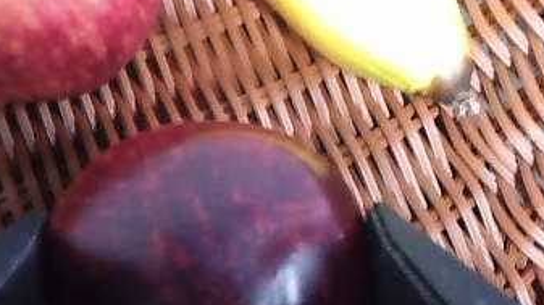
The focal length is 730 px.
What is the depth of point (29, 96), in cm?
14.9
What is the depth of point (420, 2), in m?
0.158
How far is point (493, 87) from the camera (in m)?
0.176
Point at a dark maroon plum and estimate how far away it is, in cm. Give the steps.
Position in the image: (207, 289)
Edges: (46, 280), (367, 280)
Apparent span = 367 − 46 = 321 px
Physical span ≈ 4.7 cm
Distance from the camera = focal length × physical span / apparent span = 730 × 4.7 / 321 = 10.7 cm
